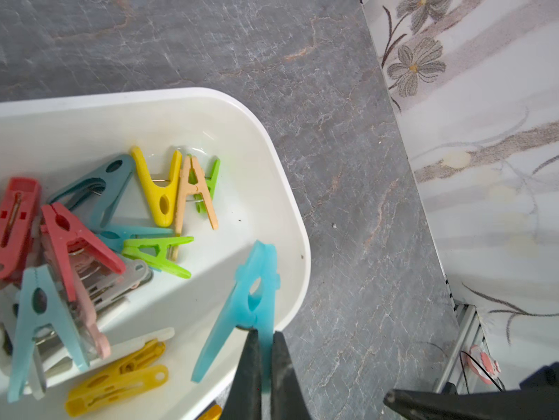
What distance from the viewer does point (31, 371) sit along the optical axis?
10.6 centimetres

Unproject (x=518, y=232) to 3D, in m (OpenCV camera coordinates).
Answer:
(0.455, 0.040, 0.479)

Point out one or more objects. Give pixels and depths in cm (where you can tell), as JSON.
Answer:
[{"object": "storage box", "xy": [177, 95], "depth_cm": 13.9}, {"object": "blue clothespin", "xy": [246, 301]}]

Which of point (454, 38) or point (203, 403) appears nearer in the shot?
point (203, 403)

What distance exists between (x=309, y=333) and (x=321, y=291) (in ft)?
0.149

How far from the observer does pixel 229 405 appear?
0.197 ft

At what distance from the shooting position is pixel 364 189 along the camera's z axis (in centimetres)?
37.5

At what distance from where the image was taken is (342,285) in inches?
12.05

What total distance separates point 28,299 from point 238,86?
0.235 meters

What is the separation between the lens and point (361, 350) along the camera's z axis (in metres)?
0.310

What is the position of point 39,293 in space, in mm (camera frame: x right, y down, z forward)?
(-121, 39, 110)

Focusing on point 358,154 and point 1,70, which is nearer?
point 1,70

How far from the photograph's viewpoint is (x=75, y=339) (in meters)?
0.112

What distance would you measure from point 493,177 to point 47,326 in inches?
25.80

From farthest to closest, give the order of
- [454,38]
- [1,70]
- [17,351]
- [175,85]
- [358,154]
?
[454,38], [358,154], [175,85], [1,70], [17,351]

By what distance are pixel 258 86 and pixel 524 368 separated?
2.478 ft

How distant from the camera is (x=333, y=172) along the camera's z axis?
0.332 metres

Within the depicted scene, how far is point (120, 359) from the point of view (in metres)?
0.146
